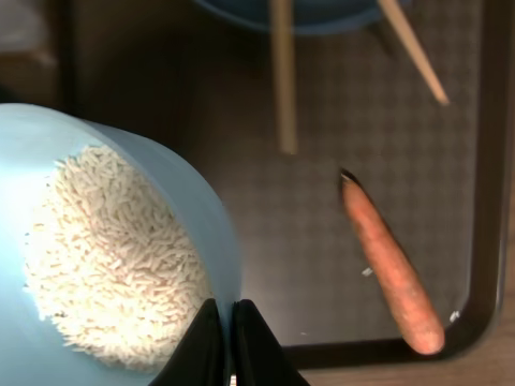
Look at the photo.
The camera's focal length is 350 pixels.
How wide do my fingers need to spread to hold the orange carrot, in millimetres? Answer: approx. 22 mm
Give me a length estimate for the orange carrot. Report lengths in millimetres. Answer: approx. 135 mm
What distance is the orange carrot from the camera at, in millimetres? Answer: approx. 226 mm
